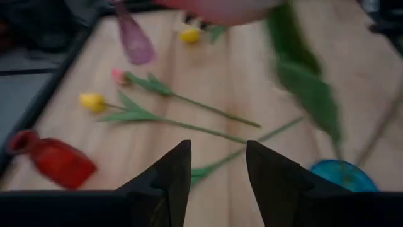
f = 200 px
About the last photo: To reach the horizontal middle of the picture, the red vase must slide right.
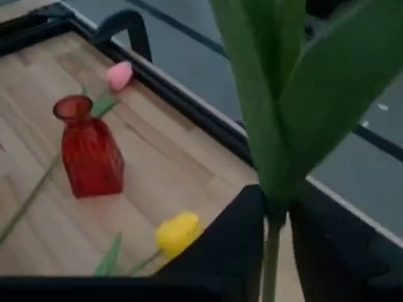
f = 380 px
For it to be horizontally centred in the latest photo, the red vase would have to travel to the right.
